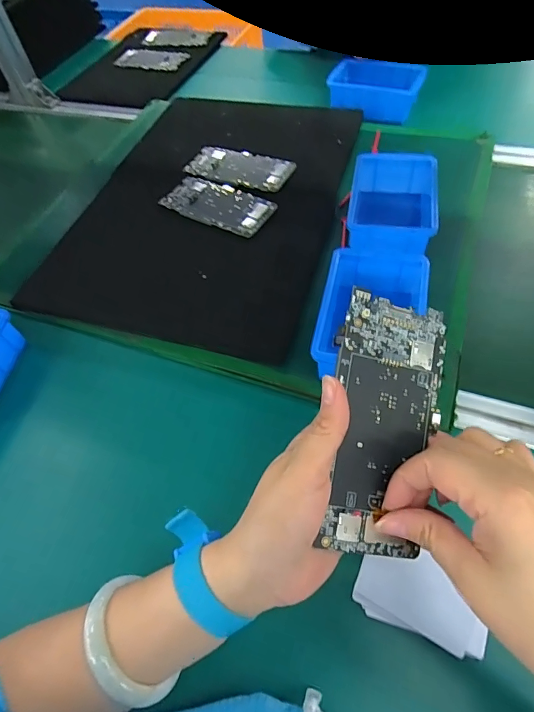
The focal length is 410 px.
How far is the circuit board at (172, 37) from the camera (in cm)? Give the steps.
Endpoints: (144, 38), (210, 38)
Physical size: about 14.8 cm
Size in the image = 210 - 144 = 66 px
Distance from the camera = focal length * physical size / size in the image = 410 * 14.8 / 66 = 91.9 cm
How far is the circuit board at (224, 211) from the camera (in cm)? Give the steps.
Endpoints: (171, 190), (266, 222)
Physical size: about 13.8 cm
Size in the image = sqrt((266 - 171)^2 + (222 - 190)^2) = 100 px
Distance from the camera = focal length * physical size / size in the image = 410 * 13.8 / 100 = 56.6 cm
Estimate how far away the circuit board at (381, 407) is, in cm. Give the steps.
Endpoints: (386, 299), (359, 554)
Physical size: about 15.9 cm
Size in the image = sqrt((386 - 359)^2 + (554 - 299)^2) = 256 px
Distance from the camera = focal length * physical size / size in the image = 410 * 15.9 / 256 = 25.5 cm
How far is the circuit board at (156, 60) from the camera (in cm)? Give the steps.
Endpoints: (118, 57), (184, 63)
Physical size: about 14.2 cm
Size in the image = sqrt((184 - 118)^2 + (63 - 57)^2) = 66 px
Distance from the camera = focal length * physical size / size in the image = 410 * 14.2 / 66 = 88.2 cm
